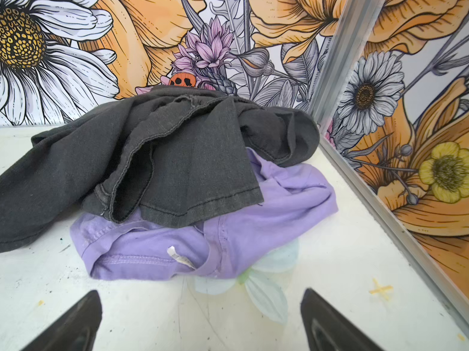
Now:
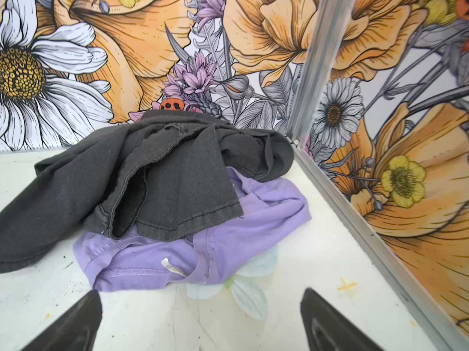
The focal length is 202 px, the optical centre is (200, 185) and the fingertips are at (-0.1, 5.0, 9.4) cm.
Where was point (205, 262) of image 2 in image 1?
[217, 253]
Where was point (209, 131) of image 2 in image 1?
[227, 103]
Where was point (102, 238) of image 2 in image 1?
[102, 220]
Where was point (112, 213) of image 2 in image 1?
[113, 192]
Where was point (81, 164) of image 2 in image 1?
[80, 137]
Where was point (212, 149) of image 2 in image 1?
[230, 124]
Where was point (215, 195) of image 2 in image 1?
[231, 177]
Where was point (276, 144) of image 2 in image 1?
[299, 125]
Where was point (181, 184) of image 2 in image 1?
[192, 163]
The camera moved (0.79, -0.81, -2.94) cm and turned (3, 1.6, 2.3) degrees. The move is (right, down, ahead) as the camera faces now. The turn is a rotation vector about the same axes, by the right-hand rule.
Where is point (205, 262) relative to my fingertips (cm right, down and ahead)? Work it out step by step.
Match in image 1: (217, 253)
Lens distortion: small
Corrected for the turn = (217, 253) rotated by (-3, -1.6, -2.3) degrees = (215, 264)
Parallax in x = 215 − 205 = 10 px
Pixels from centre = 215 − 200 = 15 px
Depth = (focal length × move right − pixels from centre × move ahead) / parallax = (202 × 0.79 − 15 × (-2.94)) / 10 = (159.58 − (-44.1)) / 10 = 203.68 / 10 = 20.4 cm
Right of the camera ≈ 0.5 cm
Down from the camera ≈ 7.2 cm
Offset = (right, down, depth) − fingertips = (0.5, 7.2, 20.4) − (-0.1, 5.0, 9.4) = (0.6, 2.2, 11.0) cm
Between the fingers? no
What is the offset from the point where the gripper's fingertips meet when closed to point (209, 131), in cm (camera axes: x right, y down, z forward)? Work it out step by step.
Match in image 1: (227, 103)
Lens distortion: small, but non-square pixels can throw off triangulation
Depth ≈ 24.0 cm
Right of the camera ≈ 1.1 cm
Down from the camera ≈ -6.1 cm
Offset = (right, down, depth) − fingertips = (1.1, -6.1, 24.0) − (-0.1, 5.0, 9.4) = (1.2, -11.1, 14.6) cm
Between the fingers? no
